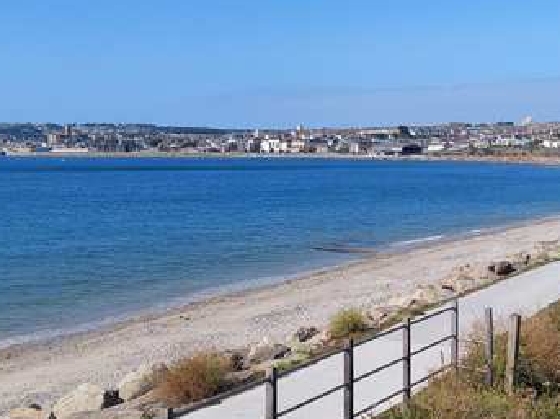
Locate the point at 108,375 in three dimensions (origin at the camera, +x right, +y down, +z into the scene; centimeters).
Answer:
(-346, 334, 1860)

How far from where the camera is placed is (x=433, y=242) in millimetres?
46272

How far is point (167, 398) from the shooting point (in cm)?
1372

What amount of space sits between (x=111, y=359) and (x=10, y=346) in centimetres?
388

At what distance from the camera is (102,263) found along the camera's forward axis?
125 ft

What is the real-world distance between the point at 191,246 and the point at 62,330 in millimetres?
19095

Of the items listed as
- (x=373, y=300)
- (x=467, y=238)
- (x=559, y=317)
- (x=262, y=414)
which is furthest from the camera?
(x=467, y=238)

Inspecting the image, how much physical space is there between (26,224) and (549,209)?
39082mm

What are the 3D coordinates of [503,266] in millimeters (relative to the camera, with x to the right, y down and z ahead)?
(6995, 1773, 27672)

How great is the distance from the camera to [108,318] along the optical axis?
26.5 metres

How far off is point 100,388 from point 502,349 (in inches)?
263

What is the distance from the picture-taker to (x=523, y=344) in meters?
11.7

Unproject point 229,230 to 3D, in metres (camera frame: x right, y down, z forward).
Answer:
(-2.92, 1.19, 52.36)

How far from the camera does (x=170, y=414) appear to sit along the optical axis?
7.01m

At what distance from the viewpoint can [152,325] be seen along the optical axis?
24640mm

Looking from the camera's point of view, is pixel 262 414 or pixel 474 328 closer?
pixel 262 414

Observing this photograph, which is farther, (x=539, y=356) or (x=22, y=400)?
(x=22, y=400)

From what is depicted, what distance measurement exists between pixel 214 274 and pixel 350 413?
2614 centimetres

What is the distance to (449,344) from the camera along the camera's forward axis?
1451 centimetres

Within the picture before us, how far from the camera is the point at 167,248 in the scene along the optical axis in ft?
142

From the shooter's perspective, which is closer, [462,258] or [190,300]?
[190,300]

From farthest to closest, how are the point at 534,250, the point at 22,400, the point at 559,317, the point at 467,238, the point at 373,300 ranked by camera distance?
the point at 467,238 > the point at 534,250 > the point at 373,300 > the point at 22,400 > the point at 559,317

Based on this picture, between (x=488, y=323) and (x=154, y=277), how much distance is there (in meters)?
24.7
